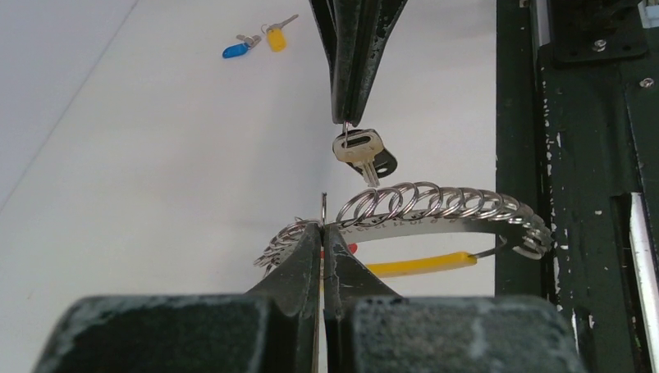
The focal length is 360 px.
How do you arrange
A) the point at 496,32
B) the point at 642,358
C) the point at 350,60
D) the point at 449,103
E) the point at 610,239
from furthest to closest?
the point at 496,32
the point at 449,103
the point at 610,239
the point at 642,358
the point at 350,60

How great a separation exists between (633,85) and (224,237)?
0.407 m

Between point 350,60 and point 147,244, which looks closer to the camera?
point 350,60

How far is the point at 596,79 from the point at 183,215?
1.454 feet

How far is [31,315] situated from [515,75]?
611 millimetres

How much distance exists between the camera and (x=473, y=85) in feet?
1.206

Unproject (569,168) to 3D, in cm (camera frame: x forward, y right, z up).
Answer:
(29.1, 19.8, 1.5)

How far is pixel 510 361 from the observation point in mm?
30

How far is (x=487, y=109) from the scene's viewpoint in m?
0.348

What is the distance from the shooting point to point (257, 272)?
342mm

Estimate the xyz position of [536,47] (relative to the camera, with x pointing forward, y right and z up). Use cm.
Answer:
(36.9, 21.6, 14.5)

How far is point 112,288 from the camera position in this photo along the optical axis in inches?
15.46

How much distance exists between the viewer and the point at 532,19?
0.392m

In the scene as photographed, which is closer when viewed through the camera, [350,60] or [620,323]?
[350,60]

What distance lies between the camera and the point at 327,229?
0.446 ft

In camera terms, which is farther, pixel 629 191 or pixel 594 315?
pixel 629 191

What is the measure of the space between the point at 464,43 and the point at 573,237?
244 millimetres

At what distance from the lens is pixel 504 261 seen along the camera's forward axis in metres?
0.280

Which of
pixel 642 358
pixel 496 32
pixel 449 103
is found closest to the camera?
pixel 642 358

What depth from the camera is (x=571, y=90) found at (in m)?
0.325

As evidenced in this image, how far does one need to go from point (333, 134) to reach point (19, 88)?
1.773 ft

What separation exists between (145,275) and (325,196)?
0.221 meters

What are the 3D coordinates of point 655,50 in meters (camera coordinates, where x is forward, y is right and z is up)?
(0.314, 0.288, 0.120)
